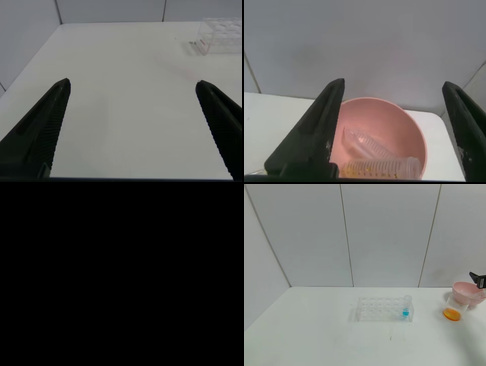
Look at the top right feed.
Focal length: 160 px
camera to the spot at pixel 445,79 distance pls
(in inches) around 12.1 in
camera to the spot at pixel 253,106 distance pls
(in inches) around 12.0 in
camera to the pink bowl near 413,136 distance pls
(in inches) around 9.6 in
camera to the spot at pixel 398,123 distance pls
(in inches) around 10.4 in
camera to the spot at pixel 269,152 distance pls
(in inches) around 10.1 in
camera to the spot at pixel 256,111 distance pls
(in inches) around 11.8 in
